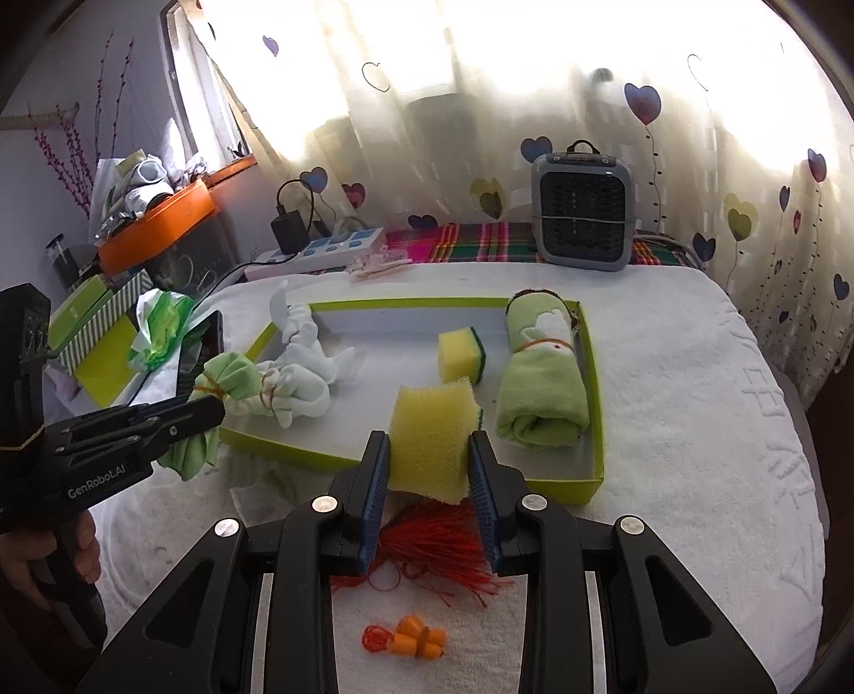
- Which of the yellow sponge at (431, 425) or the red tassel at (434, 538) survives longer if the picture is cropped upward from its bottom?
Options: the red tassel | the yellow sponge
- the yellow sponge
- Cropping slivers off the image's lower edge, which object is lost sooner, the red tassel or the yellow sponge?
Options: the red tassel | the yellow sponge
- the red tassel
